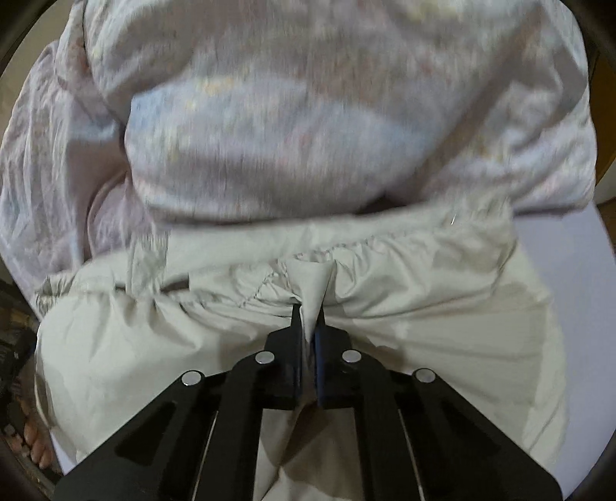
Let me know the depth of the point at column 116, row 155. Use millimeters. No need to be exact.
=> 170
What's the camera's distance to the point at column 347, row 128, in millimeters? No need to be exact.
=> 139
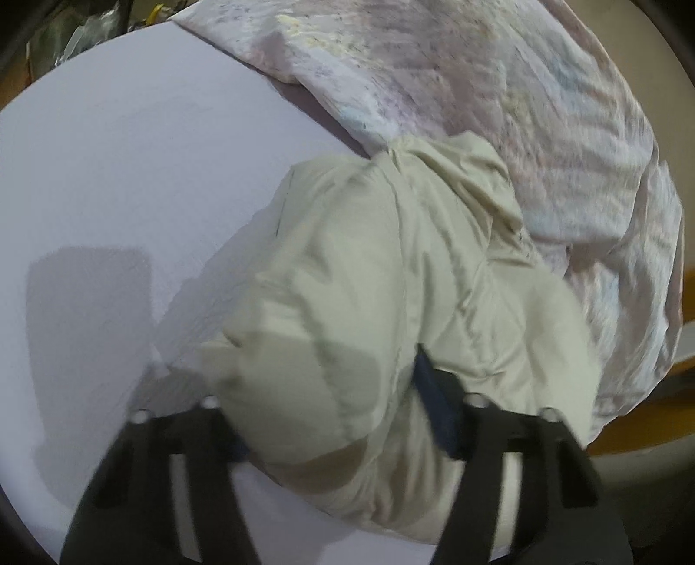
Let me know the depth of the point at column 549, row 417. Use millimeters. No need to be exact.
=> 62
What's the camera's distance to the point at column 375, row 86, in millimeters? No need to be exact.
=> 182
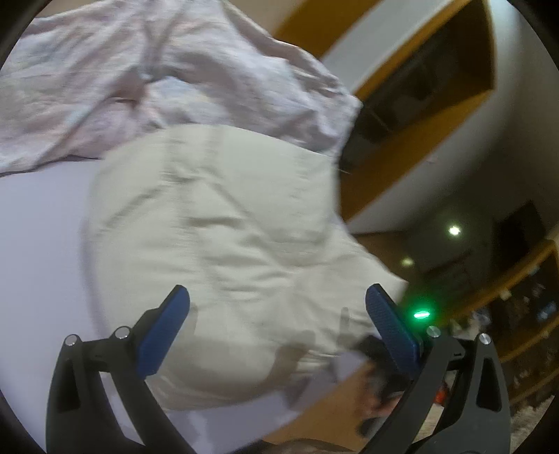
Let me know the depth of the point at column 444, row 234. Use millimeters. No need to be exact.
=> 2984
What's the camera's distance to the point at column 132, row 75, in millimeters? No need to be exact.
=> 237
